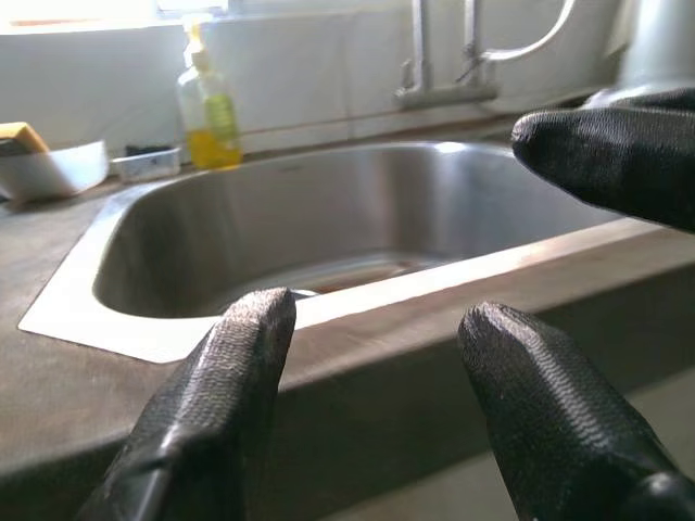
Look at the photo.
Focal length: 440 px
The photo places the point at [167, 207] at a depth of 54cm.
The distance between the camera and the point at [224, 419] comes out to 6cm.
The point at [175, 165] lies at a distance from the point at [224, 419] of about 59cm.
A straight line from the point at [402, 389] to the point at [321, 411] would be 3cm long.
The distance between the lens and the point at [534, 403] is 7cm.
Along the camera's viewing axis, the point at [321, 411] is 16cm out.
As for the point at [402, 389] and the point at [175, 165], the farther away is the point at [175, 165].
